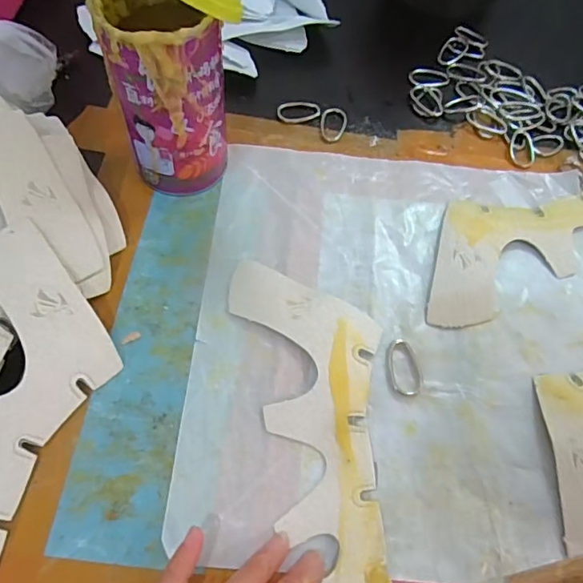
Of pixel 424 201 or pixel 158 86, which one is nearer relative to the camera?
pixel 158 86

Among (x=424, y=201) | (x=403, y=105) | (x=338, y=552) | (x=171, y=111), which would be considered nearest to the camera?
(x=338, y=552)

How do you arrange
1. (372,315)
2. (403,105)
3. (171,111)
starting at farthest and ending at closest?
1. (403,105)
2. (372,315)
3. (171,111)

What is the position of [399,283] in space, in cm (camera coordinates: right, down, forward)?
(6.9, -0.5, 32.8)

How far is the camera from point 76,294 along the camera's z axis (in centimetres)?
28.6

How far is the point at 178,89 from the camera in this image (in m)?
0.272

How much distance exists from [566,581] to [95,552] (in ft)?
0.684

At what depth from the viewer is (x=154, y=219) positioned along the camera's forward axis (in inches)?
13.48

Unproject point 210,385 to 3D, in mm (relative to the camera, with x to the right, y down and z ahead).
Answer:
(-46, 54, 290)

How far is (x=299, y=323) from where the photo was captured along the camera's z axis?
0.304 meters

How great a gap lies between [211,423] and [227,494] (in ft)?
0.125

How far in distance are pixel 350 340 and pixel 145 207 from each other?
0.546 ft

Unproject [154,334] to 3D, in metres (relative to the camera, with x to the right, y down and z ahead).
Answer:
(-0.082, 0.025, 0.303)

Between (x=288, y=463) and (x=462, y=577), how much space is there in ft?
0.333

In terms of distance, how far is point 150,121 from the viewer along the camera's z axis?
0.953 ft

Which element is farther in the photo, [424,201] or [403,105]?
[403,105]

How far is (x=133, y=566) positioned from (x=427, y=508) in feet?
0.493

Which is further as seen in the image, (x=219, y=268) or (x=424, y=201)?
(x=424, y=201)

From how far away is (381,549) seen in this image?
0.827 ft

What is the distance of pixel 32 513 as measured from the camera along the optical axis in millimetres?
254

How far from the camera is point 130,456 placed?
0.884 ft

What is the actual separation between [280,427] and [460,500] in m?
0.102

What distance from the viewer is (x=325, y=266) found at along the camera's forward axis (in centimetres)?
33.0
